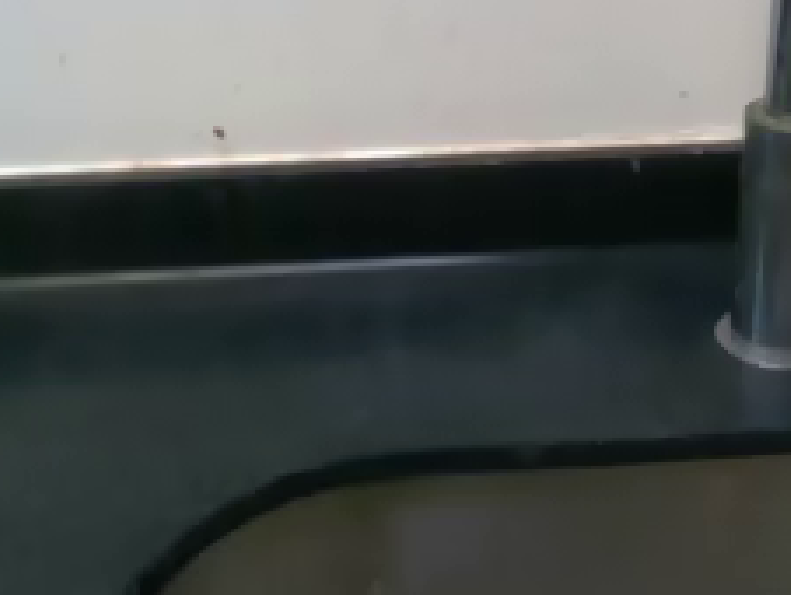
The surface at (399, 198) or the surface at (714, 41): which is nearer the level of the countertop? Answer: surface at (399, 198)
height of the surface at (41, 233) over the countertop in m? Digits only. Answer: 0.022
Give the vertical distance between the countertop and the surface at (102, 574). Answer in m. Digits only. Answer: 0.000
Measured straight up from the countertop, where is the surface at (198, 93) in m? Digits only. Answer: 0.076
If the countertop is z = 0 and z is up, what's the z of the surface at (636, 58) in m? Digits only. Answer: 0.082
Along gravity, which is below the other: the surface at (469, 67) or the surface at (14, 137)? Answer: surface at (14, 137)
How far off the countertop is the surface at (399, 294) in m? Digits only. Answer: 0.000
